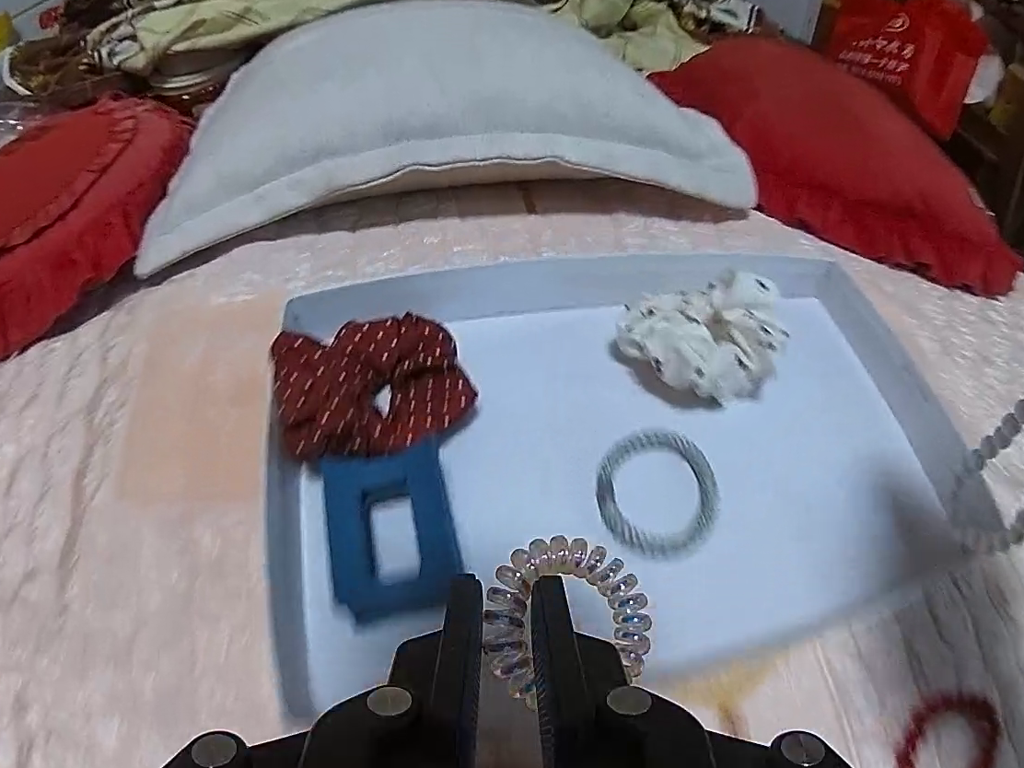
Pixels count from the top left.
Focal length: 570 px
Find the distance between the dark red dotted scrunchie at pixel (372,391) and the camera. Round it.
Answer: 25 cm
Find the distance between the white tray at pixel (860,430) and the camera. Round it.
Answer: 27 cm
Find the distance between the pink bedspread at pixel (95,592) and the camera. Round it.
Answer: 21 cm
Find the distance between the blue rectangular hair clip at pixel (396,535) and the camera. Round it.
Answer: 23 cm
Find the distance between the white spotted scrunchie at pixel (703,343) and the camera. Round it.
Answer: 25 cm
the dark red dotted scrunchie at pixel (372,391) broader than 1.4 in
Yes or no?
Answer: Yes
